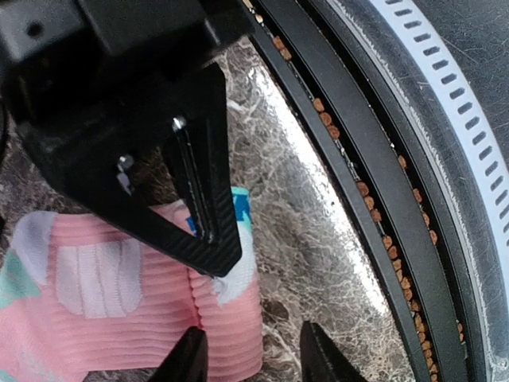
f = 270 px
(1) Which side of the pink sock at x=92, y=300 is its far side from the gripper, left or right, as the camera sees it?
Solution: Left.
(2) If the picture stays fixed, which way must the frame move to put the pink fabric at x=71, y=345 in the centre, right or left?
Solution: Left.
